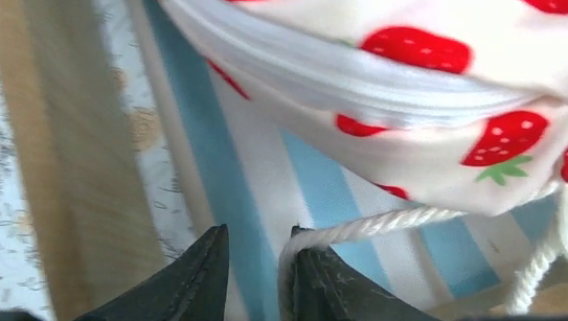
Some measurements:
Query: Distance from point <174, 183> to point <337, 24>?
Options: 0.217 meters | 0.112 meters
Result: 0.217 meters
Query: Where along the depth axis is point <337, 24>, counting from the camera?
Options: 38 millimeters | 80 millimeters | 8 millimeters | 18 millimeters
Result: 80 millimeters
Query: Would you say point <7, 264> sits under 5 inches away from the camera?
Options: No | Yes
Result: No
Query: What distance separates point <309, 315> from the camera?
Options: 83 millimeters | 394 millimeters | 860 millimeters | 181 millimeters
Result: 83 millimeters
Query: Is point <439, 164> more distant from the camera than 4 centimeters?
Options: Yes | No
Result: Yes
